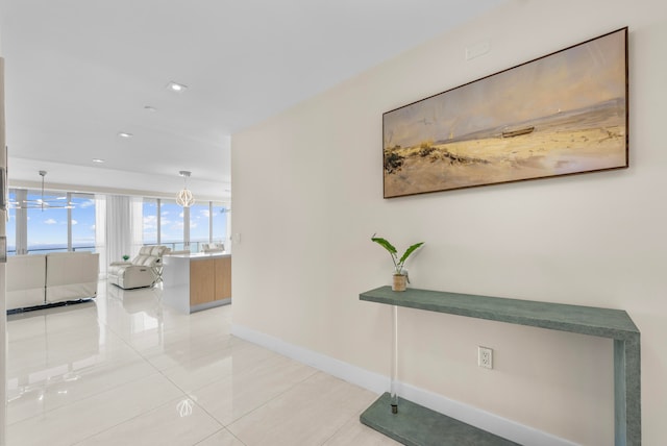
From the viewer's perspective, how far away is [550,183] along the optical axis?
150 centimetres

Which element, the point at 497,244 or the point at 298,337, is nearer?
the point at 497,244

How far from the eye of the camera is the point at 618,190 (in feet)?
4.41

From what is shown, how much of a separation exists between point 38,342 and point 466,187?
4814 mm

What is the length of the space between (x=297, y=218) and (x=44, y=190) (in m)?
8.13

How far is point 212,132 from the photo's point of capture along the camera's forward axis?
144 inches

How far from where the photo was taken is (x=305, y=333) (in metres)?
2.73

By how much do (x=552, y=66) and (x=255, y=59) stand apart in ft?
6.20

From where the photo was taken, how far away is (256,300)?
3256 mm

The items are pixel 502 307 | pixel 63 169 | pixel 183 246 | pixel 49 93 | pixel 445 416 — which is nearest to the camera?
pixel 502 307

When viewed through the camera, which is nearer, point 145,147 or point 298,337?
point 298,337

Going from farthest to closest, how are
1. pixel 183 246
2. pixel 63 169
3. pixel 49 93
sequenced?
pixel 183 246
pixel 63 169
pixel 49 93

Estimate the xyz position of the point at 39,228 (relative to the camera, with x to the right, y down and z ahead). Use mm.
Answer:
(-7480, 146, 7277)

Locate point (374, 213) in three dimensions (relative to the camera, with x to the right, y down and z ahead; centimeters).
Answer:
(32, -8, 224)

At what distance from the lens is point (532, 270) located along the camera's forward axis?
156 centimetres

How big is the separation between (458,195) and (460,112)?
514 mm

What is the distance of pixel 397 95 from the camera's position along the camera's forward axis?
2.11m

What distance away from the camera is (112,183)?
7.37 m

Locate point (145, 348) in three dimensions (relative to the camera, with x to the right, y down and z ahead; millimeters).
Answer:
(-2054, 1371, 3127)

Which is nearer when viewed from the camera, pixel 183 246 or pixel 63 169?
pixel 63 169

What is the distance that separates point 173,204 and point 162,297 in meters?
5.02

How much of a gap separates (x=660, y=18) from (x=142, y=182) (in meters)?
8.66

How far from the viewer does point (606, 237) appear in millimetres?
1377
